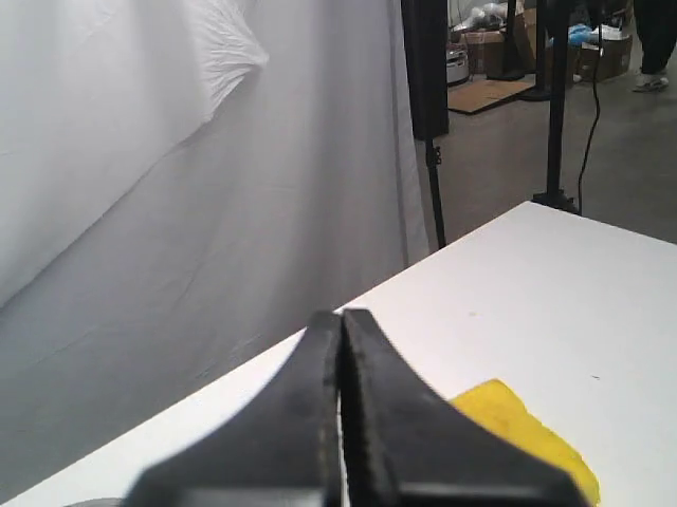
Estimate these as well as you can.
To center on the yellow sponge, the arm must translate right.
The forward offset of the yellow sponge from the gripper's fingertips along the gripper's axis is two hundred forty-one millimetres.
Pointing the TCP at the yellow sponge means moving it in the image down.
